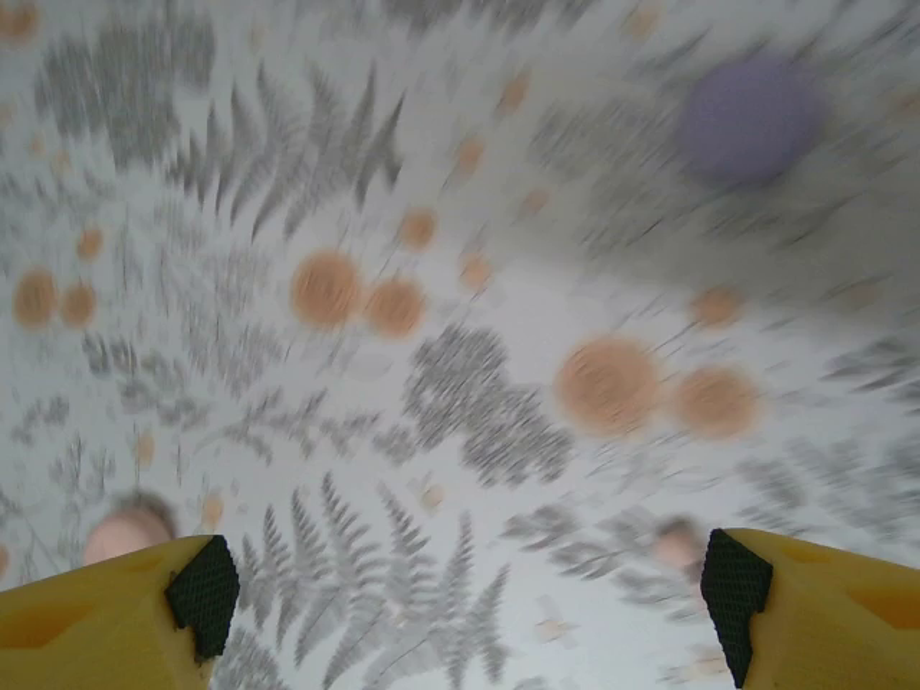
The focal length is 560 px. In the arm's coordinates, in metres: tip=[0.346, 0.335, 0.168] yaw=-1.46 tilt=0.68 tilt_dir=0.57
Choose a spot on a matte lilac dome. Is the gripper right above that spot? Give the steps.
Matte lilac dome: pixel (752, 115)
Going straight down, the gripper lands at: (589, 484)
Error right in the image ≈ 0.072 m
Error up in the image ≈ 0.137 m
Image right, in the arm's axes = (cos(yaw), sin(yaw)) = (cos(-1.46), sin(-1.46)) = (0.111, -0.994)
Image up, in the arm's axes = (-sin(yaw), cos(yaw)) = (0.994, 0.111)
Move = error right * image right + error up * image up = 0.072 * (0.111, -0.994) + 0.137 * (0.994, 0.111) = (0.144, -0.056) m
Target = tip + move = (0.346, 0.335) + (0.144, -0.056) = (0.490, 0.279) m
Length of the move = sqrt(0.144^2 + (-0.056)^2) = 0.155 m
Lined up (within 0.02 m)? 0.155 >= 0.02, so no
